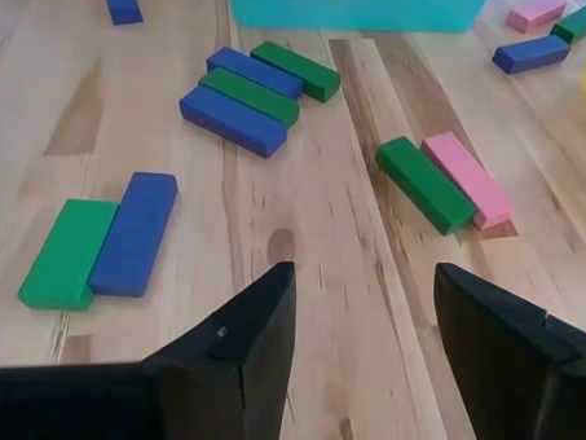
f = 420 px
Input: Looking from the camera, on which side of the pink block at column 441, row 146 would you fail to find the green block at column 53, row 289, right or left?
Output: right
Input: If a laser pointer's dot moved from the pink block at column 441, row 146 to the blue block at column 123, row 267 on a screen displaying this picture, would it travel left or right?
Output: left
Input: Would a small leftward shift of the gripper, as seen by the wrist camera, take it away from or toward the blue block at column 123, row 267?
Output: toward
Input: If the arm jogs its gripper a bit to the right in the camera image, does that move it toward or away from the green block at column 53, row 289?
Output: away from
